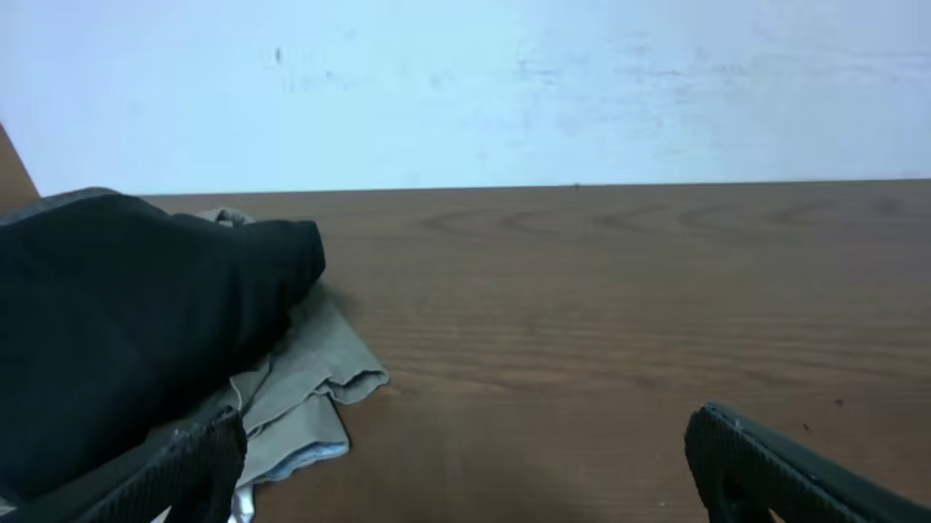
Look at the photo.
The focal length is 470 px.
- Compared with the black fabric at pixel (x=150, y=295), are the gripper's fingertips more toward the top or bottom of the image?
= bottom
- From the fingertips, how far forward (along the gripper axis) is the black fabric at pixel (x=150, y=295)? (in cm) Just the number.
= 12.3
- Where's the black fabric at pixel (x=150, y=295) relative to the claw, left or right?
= left
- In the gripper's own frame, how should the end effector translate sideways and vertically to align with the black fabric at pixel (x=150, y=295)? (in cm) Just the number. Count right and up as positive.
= [-15.2, -4.1]
